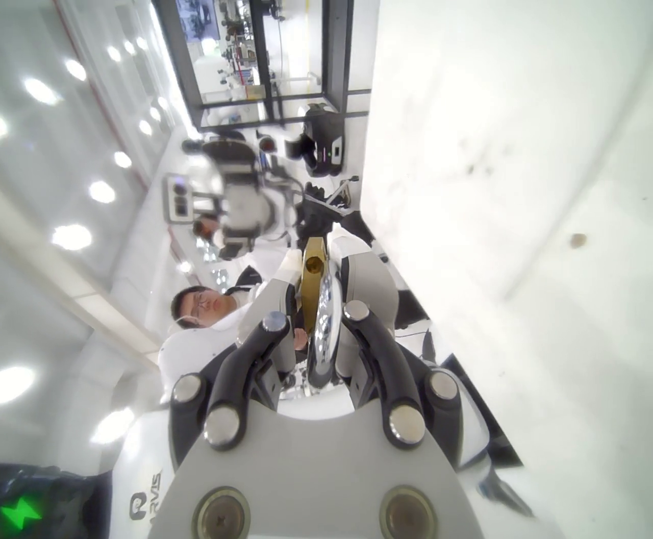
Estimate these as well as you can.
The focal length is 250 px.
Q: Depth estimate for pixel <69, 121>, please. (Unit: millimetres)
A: It's roughly 3262 millimetres from the lens.
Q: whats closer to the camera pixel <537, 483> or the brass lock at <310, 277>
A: Pretty sure it's the brass lock at <310, 277>.
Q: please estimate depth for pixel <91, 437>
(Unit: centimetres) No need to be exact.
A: Close to 345 centimetres.
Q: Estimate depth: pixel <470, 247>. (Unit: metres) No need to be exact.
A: About 0.30 metres from the camera.
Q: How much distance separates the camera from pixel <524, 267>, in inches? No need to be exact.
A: Pixel <524, 267> sits about 9 inches away.
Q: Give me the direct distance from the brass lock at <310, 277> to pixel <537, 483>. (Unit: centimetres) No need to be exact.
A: I get 38 centimetres.
